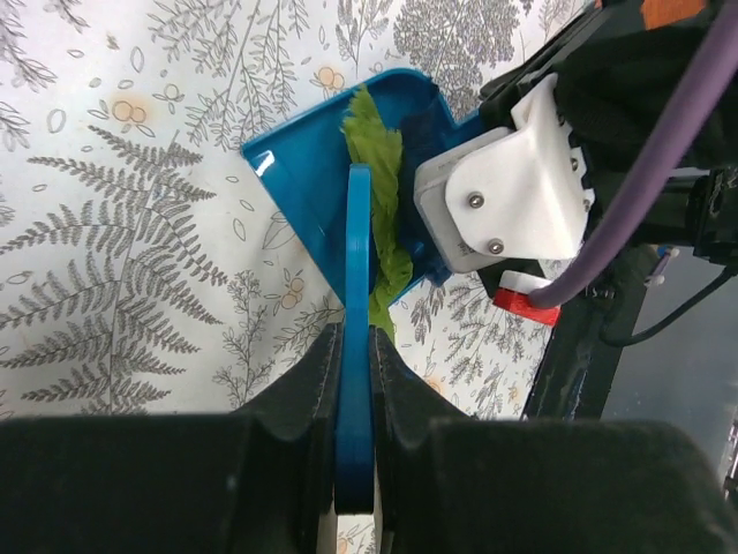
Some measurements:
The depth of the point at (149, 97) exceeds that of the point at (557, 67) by four centimetres.
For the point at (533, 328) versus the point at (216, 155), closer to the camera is the point at (216, 155).
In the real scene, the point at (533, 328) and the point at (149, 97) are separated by thirty-three centimetres, point to point.
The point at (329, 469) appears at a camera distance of nine centimetres.
